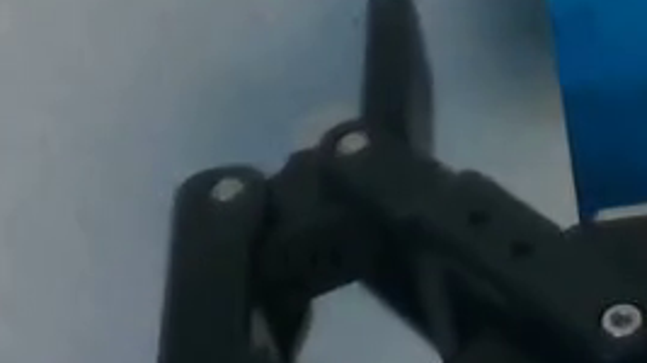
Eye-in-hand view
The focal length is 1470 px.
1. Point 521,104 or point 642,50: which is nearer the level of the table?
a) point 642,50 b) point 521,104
b
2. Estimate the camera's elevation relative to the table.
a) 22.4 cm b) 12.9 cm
a
